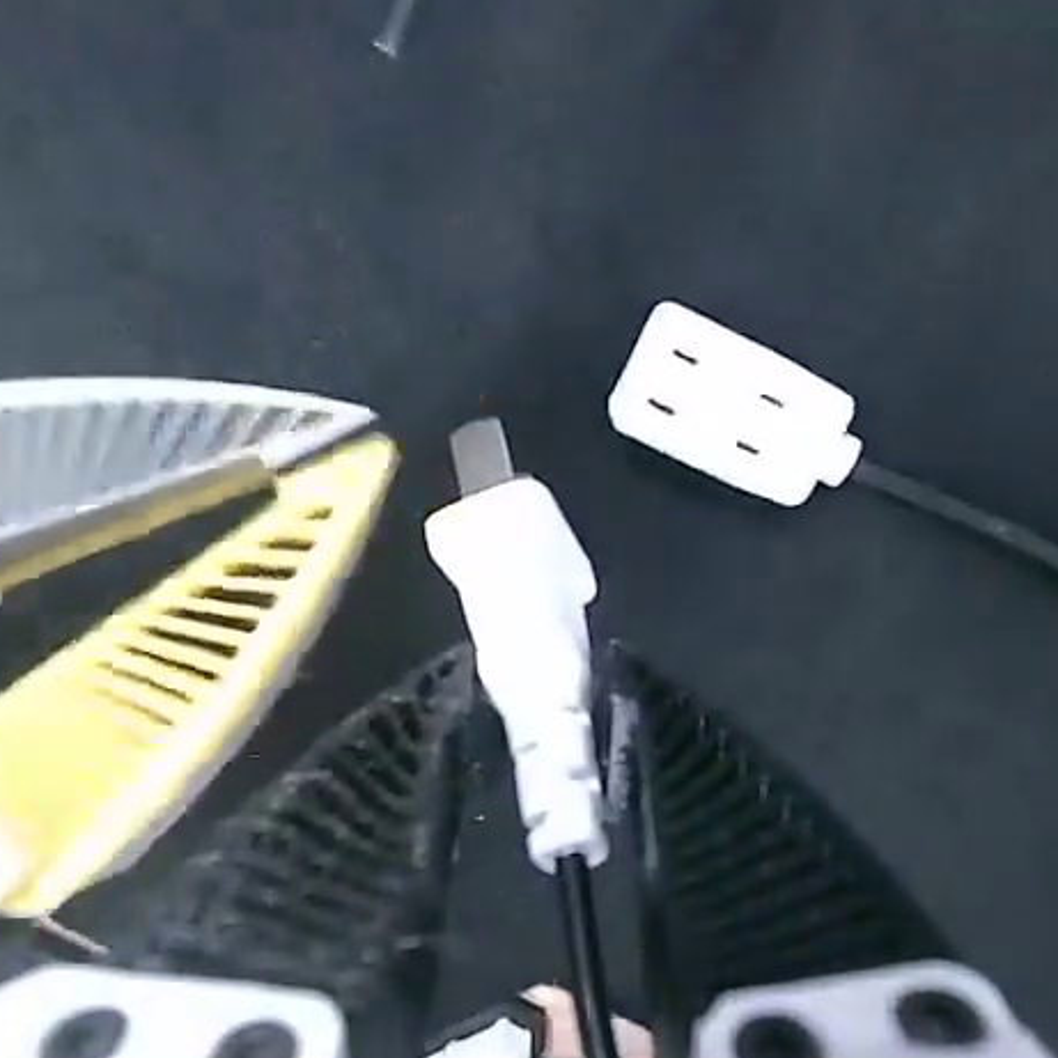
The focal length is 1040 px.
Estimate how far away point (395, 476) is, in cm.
24.8
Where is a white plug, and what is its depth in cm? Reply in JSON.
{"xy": [710, 398], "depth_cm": 22.2}
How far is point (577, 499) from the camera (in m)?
0.247
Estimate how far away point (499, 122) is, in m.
0.229
